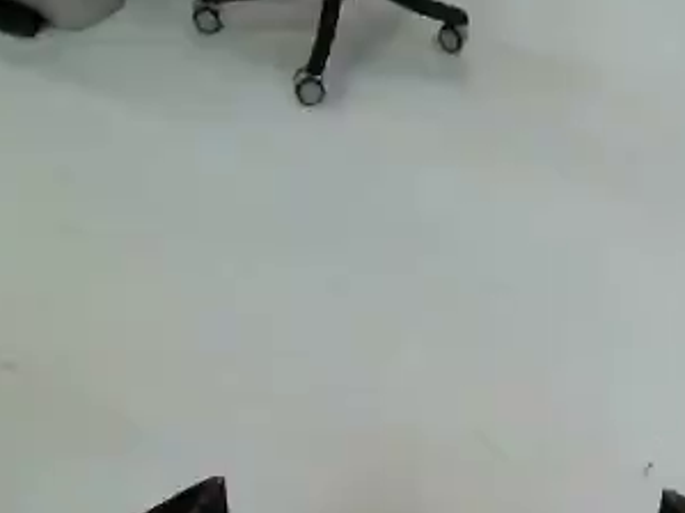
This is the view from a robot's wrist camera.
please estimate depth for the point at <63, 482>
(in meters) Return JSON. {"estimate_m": 0.936}
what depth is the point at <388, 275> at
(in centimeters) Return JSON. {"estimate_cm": 111.1}
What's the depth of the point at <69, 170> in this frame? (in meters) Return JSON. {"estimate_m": 1.417}
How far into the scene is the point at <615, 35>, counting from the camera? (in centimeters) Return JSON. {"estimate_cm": 151.4}
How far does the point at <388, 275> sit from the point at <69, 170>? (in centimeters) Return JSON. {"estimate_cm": 78.6}
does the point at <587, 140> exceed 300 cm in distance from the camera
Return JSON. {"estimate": false}
